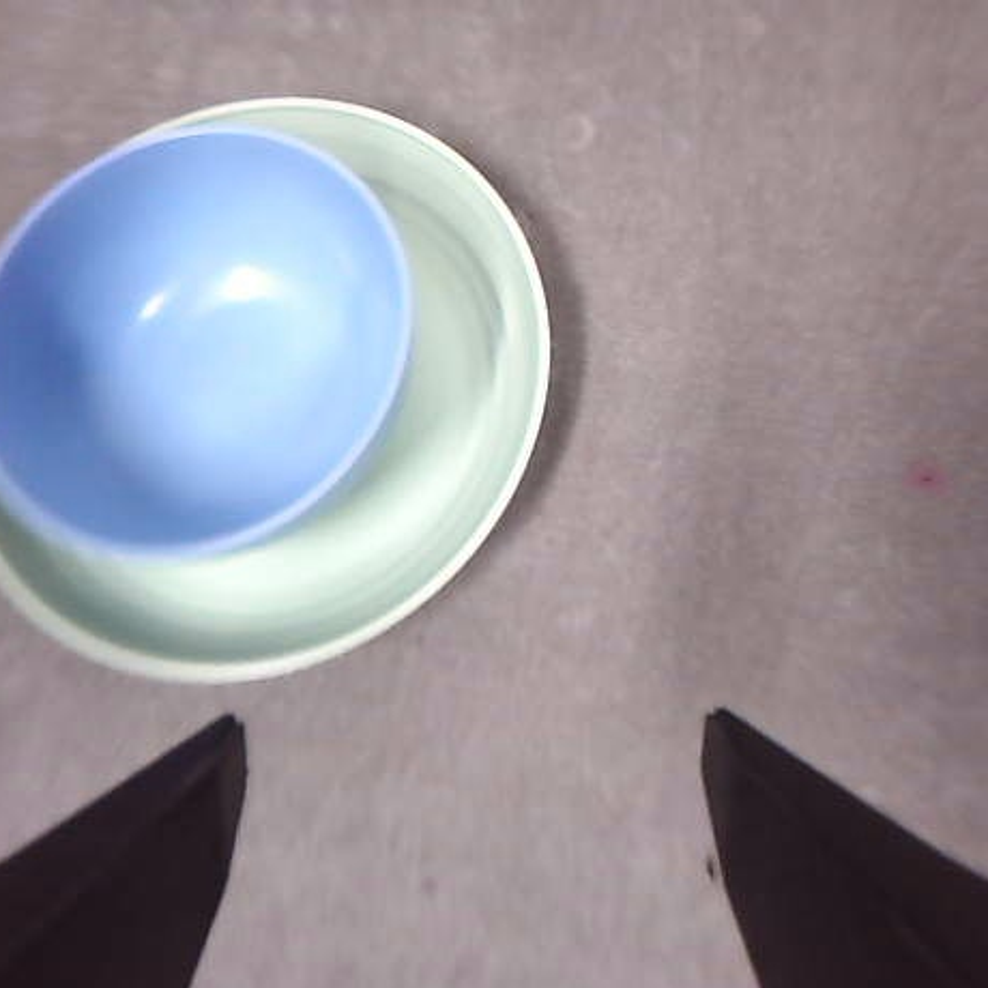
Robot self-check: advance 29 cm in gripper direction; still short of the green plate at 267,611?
no
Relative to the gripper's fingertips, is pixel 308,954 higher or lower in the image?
lower
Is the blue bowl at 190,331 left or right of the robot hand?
left
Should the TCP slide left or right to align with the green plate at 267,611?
left
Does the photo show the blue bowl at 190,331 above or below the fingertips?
above
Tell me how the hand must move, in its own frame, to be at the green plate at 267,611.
left 67 mm, down 70 mm, forward 175 mm
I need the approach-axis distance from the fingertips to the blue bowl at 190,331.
242 mm
